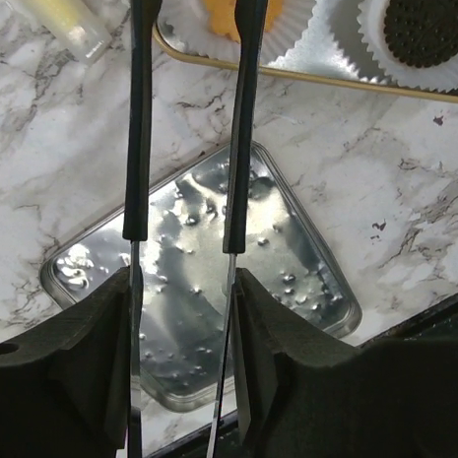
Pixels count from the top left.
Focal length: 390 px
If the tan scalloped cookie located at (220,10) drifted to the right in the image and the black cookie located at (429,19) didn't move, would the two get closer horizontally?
Yes
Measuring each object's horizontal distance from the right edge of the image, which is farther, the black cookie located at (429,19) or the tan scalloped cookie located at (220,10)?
The tan scalloped cookie
